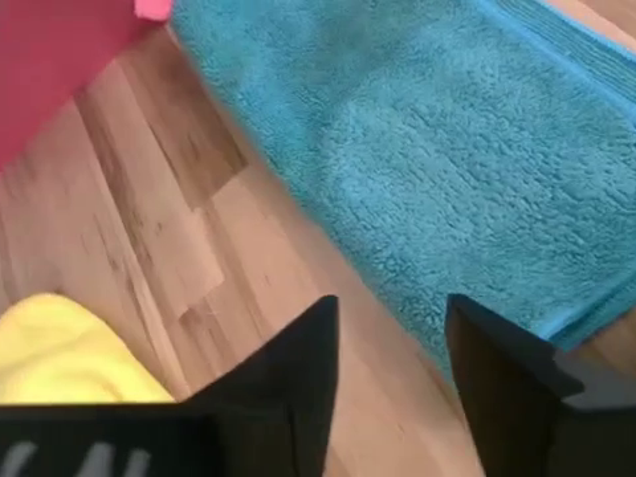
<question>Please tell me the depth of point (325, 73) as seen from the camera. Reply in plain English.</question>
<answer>Point (325, 73) sits about 24.2 centimetres away.</answer>
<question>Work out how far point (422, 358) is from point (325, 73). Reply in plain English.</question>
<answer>About 16.2 centimetres.</answer>
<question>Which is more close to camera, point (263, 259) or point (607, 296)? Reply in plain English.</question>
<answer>Point (607, 296) is in front.</answer>
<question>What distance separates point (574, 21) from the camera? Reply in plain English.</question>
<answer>Depth: 18.9 centimetres.</answer>
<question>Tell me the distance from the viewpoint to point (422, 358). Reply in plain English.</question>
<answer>Estimated at 18.0 centimetres.</answer>
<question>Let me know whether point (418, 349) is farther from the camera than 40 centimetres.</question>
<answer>nope</answer>
